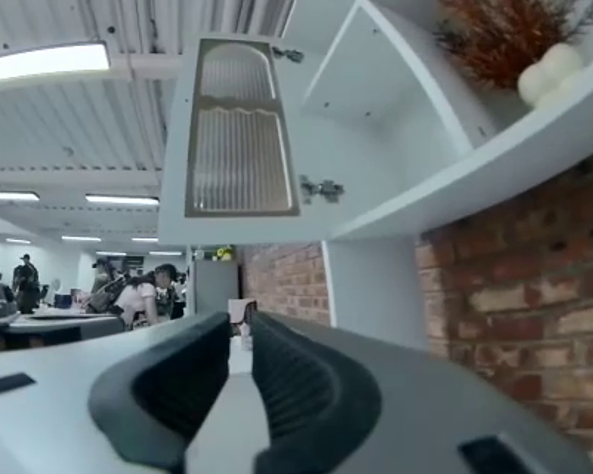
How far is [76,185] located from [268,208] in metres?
3.796

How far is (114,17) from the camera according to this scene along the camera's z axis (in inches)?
28.04

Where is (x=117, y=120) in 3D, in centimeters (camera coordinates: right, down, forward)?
(-187.9, -121.9, 165.9)

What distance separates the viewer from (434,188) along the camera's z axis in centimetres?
22.4

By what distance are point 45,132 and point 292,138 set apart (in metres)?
3.204

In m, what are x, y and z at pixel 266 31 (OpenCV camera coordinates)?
(-0.105, -1.184, 0.969)

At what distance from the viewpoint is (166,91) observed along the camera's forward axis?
60.12 inches

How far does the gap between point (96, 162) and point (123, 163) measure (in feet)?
1.382

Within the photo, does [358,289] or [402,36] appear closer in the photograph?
[402,36]

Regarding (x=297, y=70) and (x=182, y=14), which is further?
(x=182, y=14)

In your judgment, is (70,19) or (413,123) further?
(70,19)

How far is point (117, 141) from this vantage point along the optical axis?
197.2cm

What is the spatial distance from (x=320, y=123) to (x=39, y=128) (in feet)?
10.534

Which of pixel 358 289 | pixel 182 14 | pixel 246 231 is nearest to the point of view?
pixel 246 231

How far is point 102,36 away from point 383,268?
7.035 feet

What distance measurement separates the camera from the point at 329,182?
455mm

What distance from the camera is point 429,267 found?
0.551 meters

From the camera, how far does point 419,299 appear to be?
1.618ft

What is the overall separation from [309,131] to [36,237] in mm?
6170

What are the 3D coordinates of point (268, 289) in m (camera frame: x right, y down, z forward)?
(-0.206, 0.406, 1.715)

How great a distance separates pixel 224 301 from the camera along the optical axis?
2.405 m

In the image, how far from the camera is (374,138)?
556mm

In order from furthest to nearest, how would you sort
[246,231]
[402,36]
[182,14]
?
[182,14]
[246,231]
[402,36]
